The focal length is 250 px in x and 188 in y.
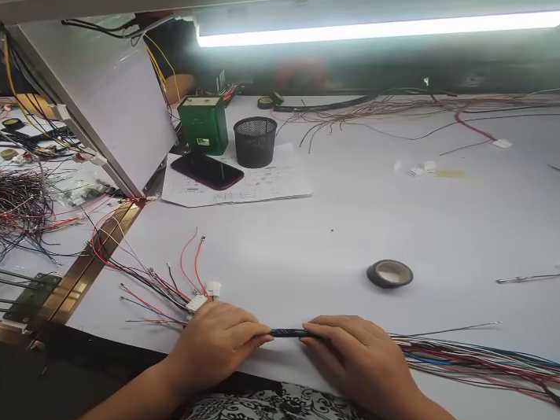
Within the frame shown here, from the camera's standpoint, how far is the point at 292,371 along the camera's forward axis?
0.293m

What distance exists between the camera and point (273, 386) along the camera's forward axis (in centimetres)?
26.8

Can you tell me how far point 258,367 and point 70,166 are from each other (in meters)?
0.671

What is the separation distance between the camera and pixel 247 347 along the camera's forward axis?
25.6 cm

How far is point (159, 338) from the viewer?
0.959 ft

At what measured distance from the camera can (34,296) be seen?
0.307 meters

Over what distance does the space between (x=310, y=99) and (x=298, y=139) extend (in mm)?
207

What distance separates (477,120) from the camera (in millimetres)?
714

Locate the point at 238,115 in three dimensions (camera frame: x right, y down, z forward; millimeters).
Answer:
(-121, -348, 723)

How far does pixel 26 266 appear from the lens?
0.334m

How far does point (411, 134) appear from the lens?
2.196 feet

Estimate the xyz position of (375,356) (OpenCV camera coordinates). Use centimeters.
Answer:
(9.1, 19.3, 25.8)

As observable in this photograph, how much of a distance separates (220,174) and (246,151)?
0.141m

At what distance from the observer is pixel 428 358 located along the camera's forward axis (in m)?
0.327

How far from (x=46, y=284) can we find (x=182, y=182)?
1.185 feet

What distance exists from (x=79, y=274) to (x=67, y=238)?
10.6 centimetres

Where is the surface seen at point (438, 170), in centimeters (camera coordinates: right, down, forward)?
(28.9, -9.7, 59.0)

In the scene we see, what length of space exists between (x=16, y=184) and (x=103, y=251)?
327mm
